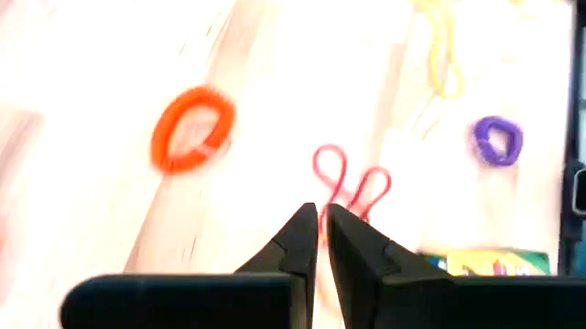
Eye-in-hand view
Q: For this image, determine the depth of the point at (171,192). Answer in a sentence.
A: Along the camera's viewing axis, the point at (171,192) is 17.9 centimetres out.
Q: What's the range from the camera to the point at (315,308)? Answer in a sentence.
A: The scene depth at the point at (315,308) is 19.2 centimetres.
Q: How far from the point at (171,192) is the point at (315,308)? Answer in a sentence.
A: The direct distance between the point at (315,308) and the point at (171,192) works out to 11.7 centimetres.
